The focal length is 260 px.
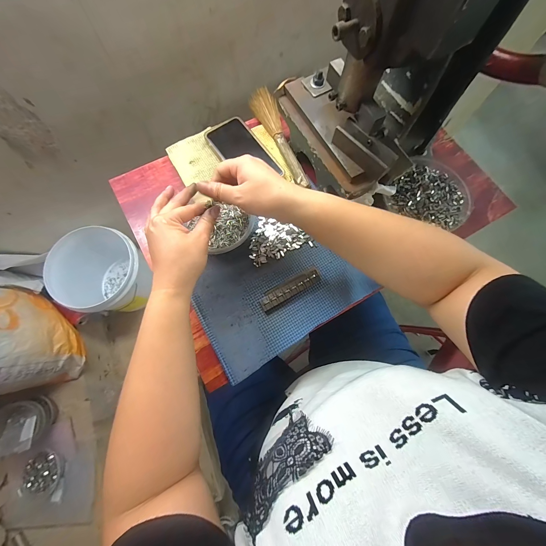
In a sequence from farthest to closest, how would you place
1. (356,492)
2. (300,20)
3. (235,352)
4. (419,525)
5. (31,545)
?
(31,545) > (300,20) > (235,352) > (356,492) > (419,525)

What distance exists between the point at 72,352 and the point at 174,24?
87.6cm

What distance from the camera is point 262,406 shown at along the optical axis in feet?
1.59

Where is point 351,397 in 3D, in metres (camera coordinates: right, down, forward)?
(0.078, 0.124, 0.256)

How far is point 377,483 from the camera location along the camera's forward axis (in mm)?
198

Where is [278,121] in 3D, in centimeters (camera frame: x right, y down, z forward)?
(1.0, -28.1, 47.6)

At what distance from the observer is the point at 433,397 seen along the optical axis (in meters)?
0.21

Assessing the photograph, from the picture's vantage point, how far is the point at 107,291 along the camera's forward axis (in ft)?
3.49

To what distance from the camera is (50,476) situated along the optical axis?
2.380 feet

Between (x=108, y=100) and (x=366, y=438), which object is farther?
(x=108, y=100)

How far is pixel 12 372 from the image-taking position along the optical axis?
0.66 meters

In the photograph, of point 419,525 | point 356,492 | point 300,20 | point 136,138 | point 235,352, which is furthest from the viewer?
point 136,138

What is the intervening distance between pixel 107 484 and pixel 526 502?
1.031ft

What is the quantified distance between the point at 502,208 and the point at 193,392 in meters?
0.58

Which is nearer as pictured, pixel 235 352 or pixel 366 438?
pixel 366 438

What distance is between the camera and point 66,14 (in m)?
0.38

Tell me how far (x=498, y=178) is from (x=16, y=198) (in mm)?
2330

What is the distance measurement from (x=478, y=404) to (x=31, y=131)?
31.79 inches

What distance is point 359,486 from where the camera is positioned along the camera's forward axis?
19.6 cm

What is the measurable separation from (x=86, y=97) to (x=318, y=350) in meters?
0.71

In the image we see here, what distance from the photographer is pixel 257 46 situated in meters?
0.52

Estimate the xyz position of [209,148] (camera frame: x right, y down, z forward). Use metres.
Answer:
(-0.116, -0.226, 0.467)

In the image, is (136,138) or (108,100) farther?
(136,138)
